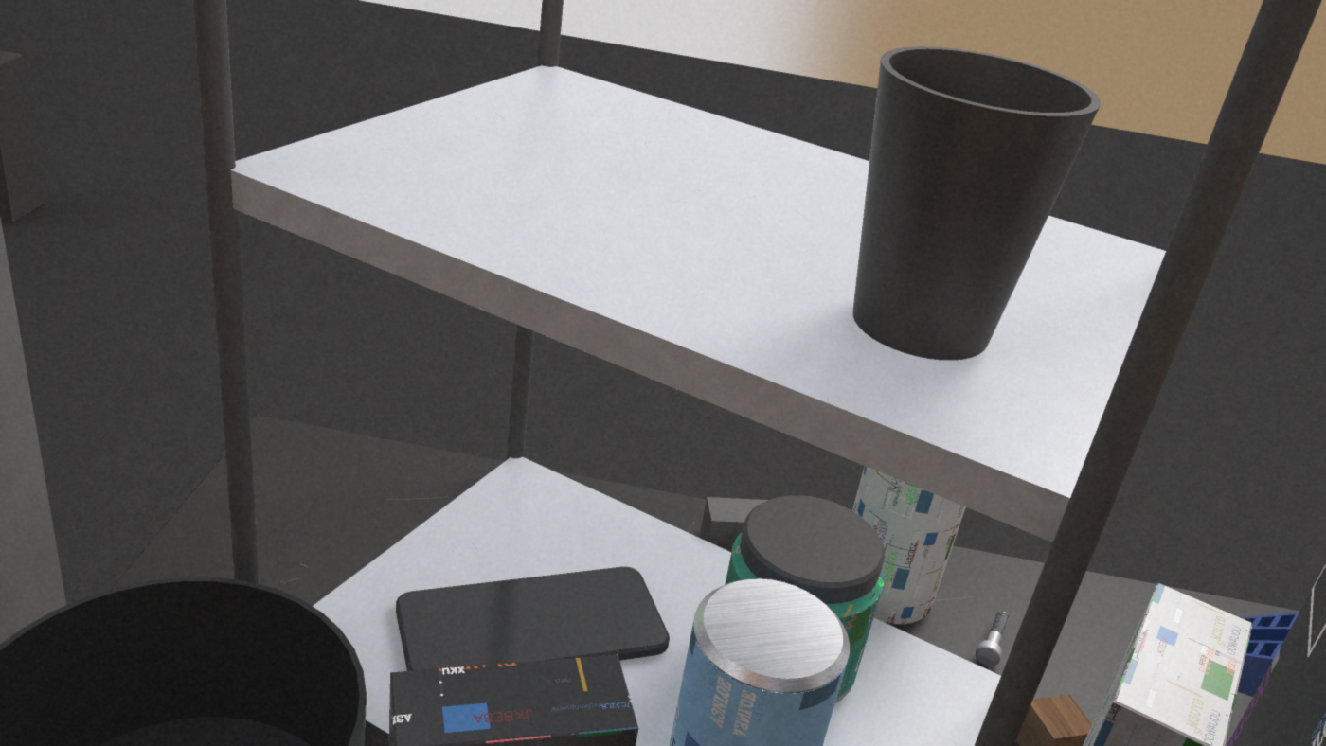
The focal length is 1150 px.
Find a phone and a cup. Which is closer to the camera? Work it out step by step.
Phone: at (531, 620), depth ≈ 66.5 cm
Cup: at (958, 192), depth ≈ 38.2 cm
Depths: 38.2 < 66.5
Closer: cup
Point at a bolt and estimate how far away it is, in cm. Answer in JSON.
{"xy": [991, 646], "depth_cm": 71.5}
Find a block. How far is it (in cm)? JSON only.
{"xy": [1054, 723], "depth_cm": 64.6}
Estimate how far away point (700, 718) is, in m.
0.537
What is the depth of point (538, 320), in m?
0.433
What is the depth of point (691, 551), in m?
0.752
